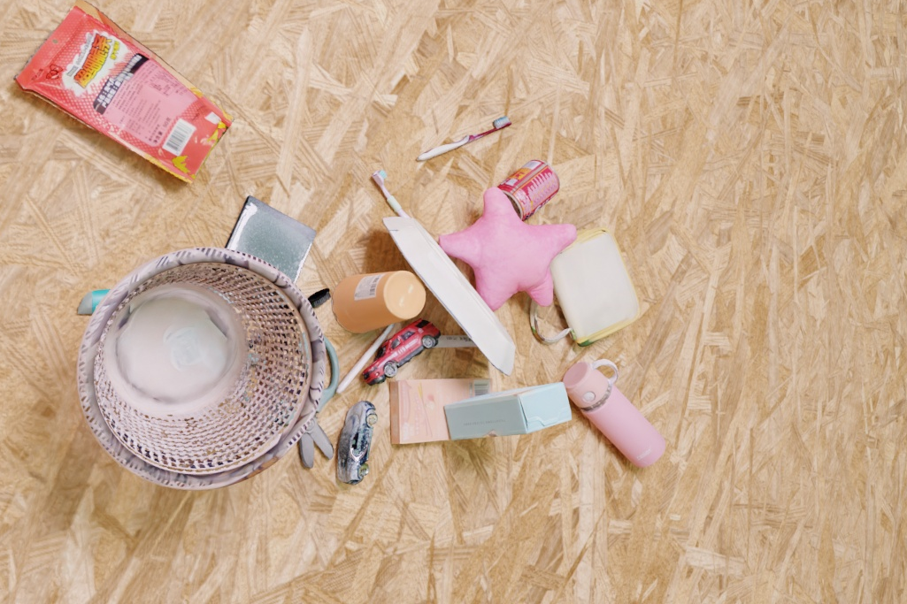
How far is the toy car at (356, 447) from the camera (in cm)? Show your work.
Edge pixels: (362, 400), (348, 483)
True size ≈ 10.6 cm
Size in the image = √((362 − 348)² + (483 − 400)²) = 84 px
Focal length ≈ 810 px
Distance = focal length × true size / size in the image = 810 × 10.6 / 84 = 102.2 cm
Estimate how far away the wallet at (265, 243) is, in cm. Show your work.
Edge pixels: (236, 221), (307, 256)
True size ≈ 9.7 cm
Size in the image = √((307 − 236)² + (256 − 221)²) = 79 px
Distance = focal length × true size / size in the image = 810 × 9.7 / 79 = 99.5 cm
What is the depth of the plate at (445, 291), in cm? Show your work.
Edge pixels: (389, 216), (514, 366)
True size ≈ 25.7 cm
Size in the image = √((514 − 389)² + (366 − 216)²) = 195 px
Distance = focal length × true size / size in the image = 810 × 25.7 / 195 = 106.8 cm
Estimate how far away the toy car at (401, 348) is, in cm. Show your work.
Edge pixels: (362, 378), (435, 325)
True size ≈ 11.7 cm
Size in the image = √((435 − 362)² + (378 − 325)²) = 90 px
Distance = focal length × true size / size in the image = 810 × 11.7 / 90 = 105.3 cm
